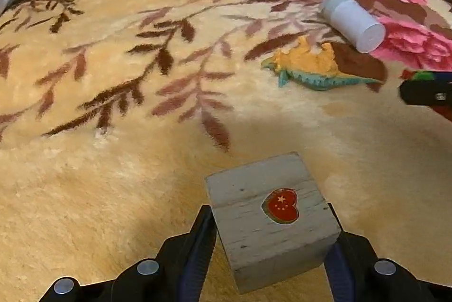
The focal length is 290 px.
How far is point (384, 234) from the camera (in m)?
0.152
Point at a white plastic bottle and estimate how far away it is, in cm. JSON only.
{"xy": [354, 22], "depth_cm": 32.5}
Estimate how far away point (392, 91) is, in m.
0.300
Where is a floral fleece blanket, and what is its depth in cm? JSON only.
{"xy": [76, 129], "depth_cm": 20.4}
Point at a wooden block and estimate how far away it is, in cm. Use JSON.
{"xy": [273, 221], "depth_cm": 9.0}
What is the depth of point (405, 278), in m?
0.074
